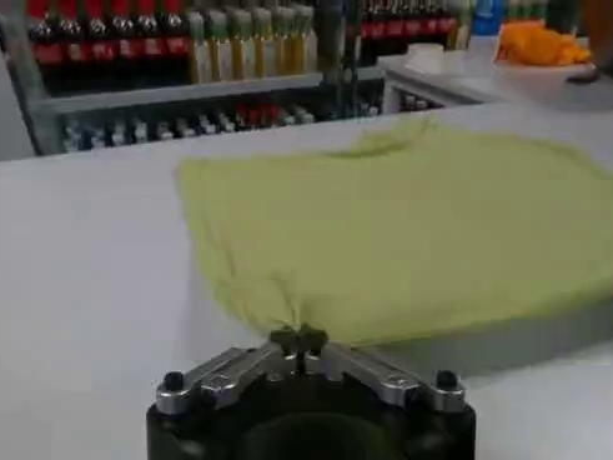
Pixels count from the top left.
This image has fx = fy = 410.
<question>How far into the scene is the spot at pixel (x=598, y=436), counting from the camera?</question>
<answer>about 0.240 meters</answer>
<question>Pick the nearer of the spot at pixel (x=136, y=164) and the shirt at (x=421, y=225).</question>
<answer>the shirt at (x=421, y=225)</answer>
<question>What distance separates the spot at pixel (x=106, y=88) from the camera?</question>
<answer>about 1.177 meters</answer>
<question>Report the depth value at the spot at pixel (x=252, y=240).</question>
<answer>about 0.390 meters</answer>
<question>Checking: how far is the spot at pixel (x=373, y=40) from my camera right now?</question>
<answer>about 1.461 meters</answer>
